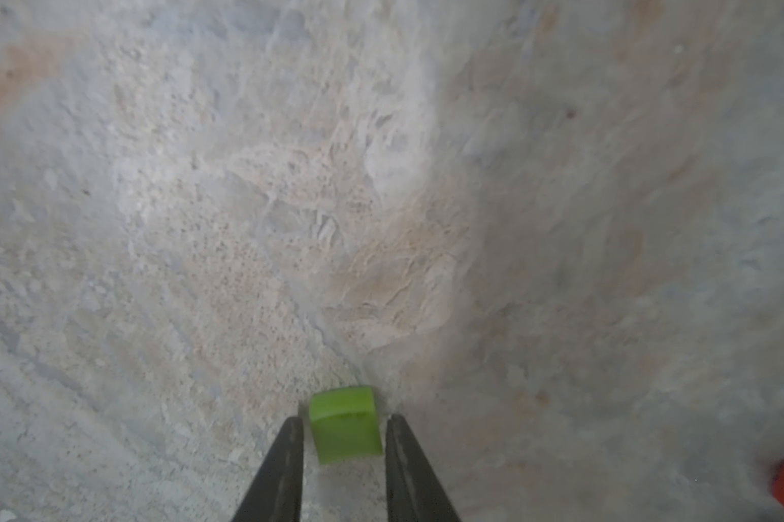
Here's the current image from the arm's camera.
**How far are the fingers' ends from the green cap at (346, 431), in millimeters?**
3 mm

